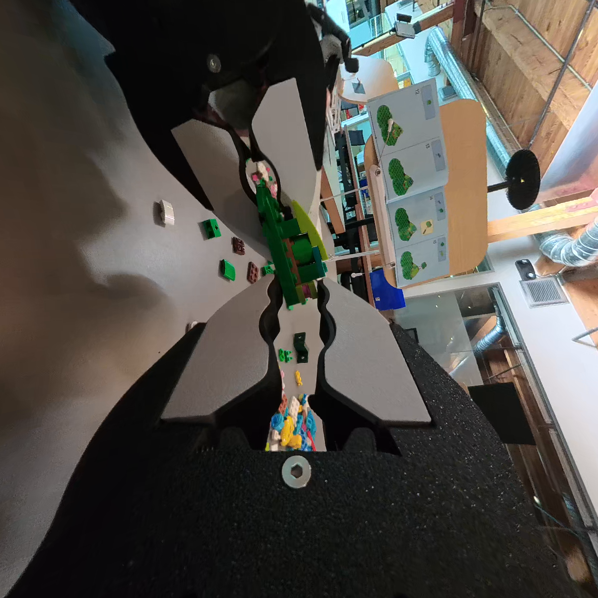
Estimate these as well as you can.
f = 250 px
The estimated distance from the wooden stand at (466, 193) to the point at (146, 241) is 23.6 inches.
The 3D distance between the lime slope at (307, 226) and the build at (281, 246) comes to 0.7 inches.
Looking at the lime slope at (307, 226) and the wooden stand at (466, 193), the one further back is the wooden stand.
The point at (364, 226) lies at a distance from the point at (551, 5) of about 161.8 inches.
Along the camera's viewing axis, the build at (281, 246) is 4.7 inches out.
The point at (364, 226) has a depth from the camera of 90.7 inches.
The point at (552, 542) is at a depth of 101.1 inches.
